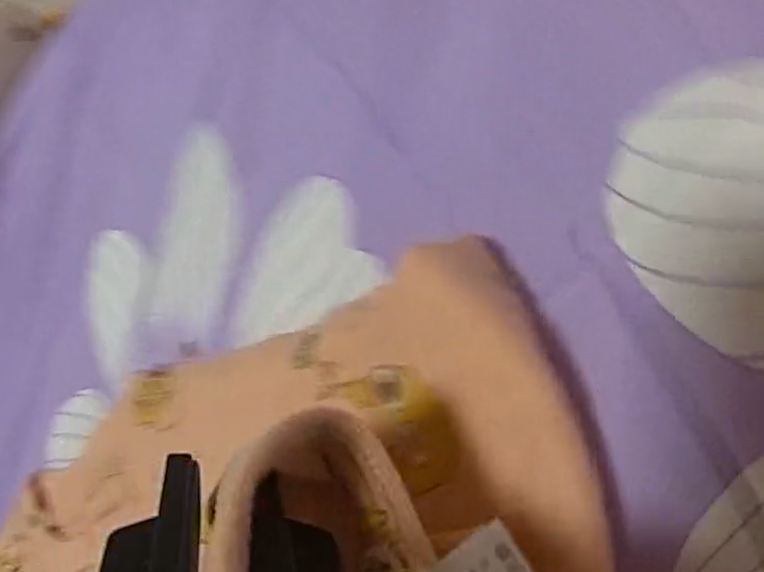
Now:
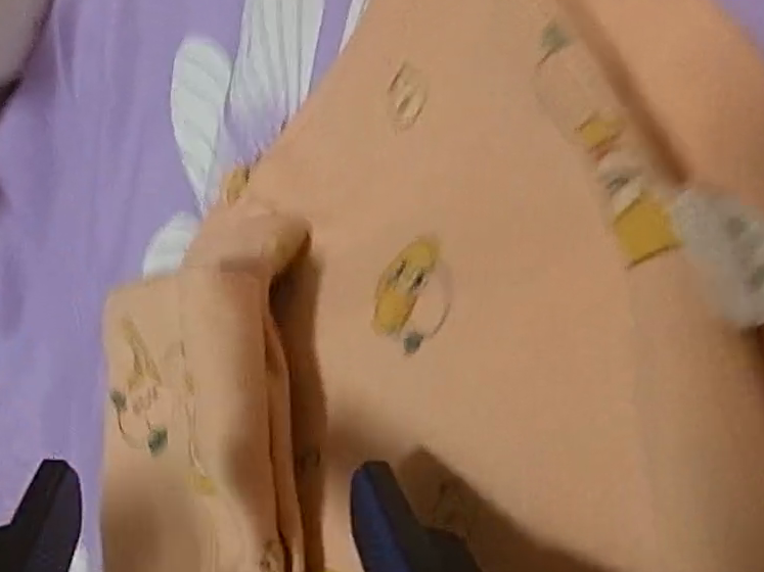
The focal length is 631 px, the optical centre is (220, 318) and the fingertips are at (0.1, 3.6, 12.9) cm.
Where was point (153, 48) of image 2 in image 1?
[79, 221]
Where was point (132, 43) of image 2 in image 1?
[60, 209]
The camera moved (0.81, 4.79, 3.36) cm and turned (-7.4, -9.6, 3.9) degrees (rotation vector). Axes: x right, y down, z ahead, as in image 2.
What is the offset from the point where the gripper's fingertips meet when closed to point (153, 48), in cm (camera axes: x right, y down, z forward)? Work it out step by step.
In image 1: (79, 221)
Lens distortion: too large to triangulate
Depth ≈ 30.4 cm
Right of the camera ≈ -3.5 cm
Down from the camera ≈ -14.0 cm
From the fingertips = (right, down, depth) - fingertips = (-3.5, -14.0, 30.4) - (0.1, 3.6, 12.9) = (-3.6, -17.6, 17.5) cm
Between the fingers? no
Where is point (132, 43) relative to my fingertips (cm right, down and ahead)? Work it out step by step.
In image 1: (60, 209)
Lens distortion: too large to triangulate
Depth ≈ 31.7 cm
Right of the camera ≈ -4.8 cm
Down from the camera ≈ -15.0 cm
From the fingertips = (right, down, depth) - fingertips = (-4.8, -15.0, 31.7) - (0.1, 3.6, 12.9) = (-4.9, -18.6, 18.8) cm
Between the fingers? no
